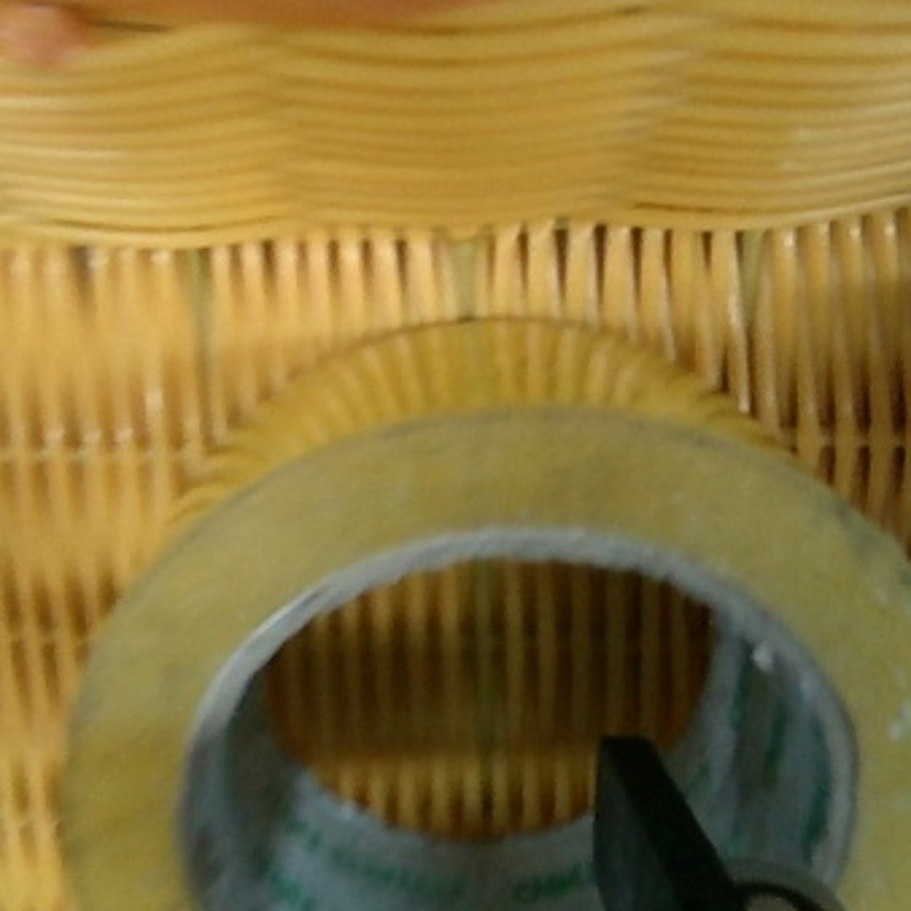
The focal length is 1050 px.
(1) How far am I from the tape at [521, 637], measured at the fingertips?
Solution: 4.6 cm in a straight line.
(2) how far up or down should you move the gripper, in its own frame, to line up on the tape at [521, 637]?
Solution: It's 2.1 cm up.
